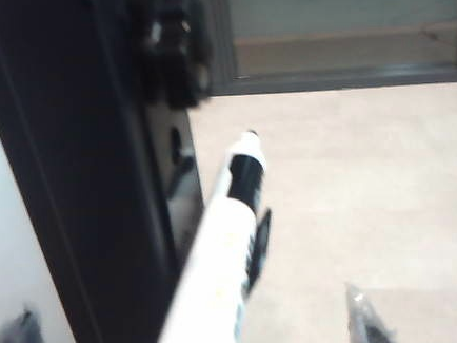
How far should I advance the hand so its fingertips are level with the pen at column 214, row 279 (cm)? 0.7
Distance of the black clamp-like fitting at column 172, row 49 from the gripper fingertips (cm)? 5.3
